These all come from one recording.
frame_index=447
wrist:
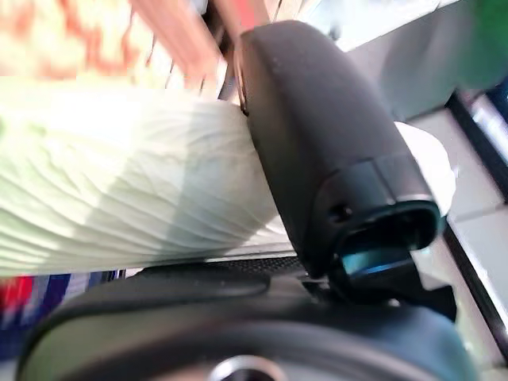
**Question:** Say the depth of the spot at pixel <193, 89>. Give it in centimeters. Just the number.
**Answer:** 70.3

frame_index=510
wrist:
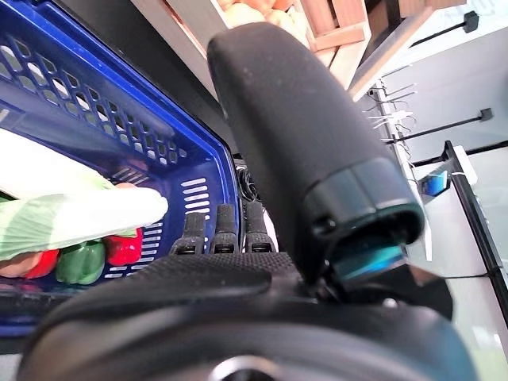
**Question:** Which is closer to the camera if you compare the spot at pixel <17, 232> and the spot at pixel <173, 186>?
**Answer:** spot at pixel <17, 232>

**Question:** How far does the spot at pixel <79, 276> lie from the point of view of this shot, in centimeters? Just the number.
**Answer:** 38.8

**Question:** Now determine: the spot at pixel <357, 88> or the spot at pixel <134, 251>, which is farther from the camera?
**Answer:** spot at pixel <357, 88>

